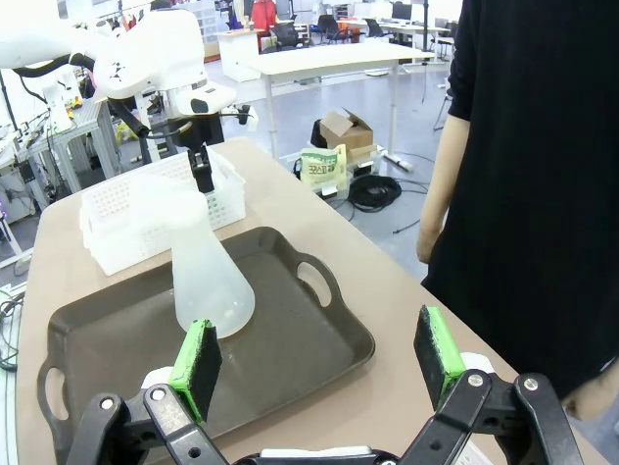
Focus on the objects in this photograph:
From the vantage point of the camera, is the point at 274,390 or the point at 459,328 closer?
the point at 274,390

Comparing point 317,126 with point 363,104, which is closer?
point 317,126

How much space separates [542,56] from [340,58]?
1.895 m

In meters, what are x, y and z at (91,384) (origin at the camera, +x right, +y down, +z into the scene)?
(-0.278, 0.191, 0.363)

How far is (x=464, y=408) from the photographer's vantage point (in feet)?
0.243

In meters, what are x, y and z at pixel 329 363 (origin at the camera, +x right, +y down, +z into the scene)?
(0.023, 0.149, 0.385)

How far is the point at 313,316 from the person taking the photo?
0.442m

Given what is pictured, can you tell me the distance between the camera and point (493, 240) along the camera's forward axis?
0.426 meters

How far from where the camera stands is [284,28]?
5469 millimetres

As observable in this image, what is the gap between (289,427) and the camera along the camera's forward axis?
329 mm

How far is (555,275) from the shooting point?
1.126ft

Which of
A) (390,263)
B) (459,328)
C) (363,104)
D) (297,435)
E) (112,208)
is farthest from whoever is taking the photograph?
(363,104)

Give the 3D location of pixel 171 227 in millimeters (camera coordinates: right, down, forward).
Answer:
(-136, -6, 335)

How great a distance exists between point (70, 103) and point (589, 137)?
2.909 metres

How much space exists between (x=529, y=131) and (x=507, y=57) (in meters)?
0.089

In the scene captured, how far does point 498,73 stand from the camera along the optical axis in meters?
0.351

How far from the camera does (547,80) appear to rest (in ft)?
0.944

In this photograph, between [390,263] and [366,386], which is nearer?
[366,386]

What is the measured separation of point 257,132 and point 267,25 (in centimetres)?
338.4

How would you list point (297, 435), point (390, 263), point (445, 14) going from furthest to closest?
1. point (445, 14)
2. point (390, 263)
3. point (297, 435)

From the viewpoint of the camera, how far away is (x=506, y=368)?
356 millimetres

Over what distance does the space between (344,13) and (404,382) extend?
7.429m

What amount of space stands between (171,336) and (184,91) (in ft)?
1.167
